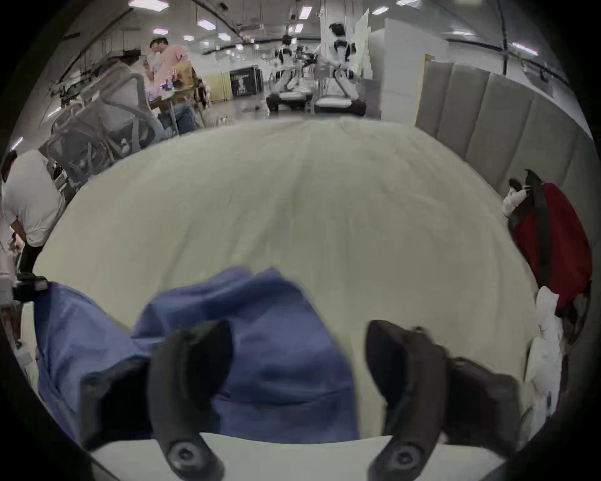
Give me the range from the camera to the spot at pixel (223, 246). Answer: 0.184 m
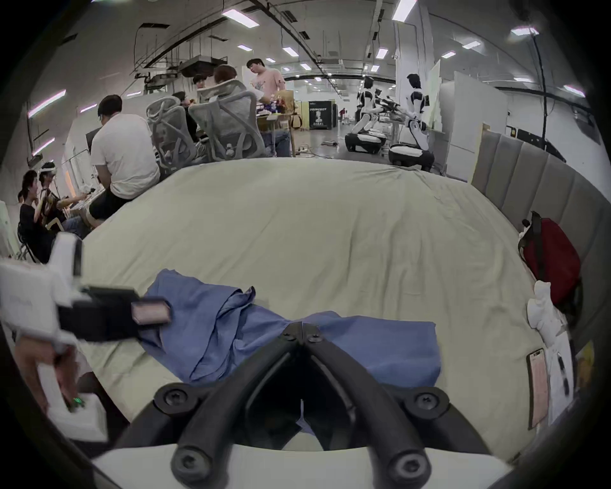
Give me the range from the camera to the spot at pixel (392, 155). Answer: 2.316 m
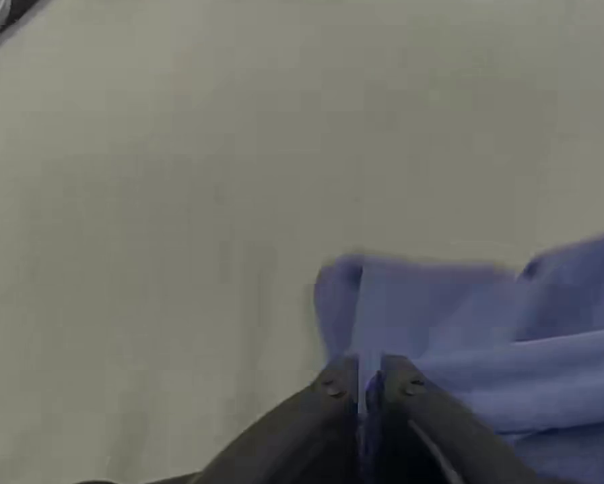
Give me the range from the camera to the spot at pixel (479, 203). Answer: 0.239 m
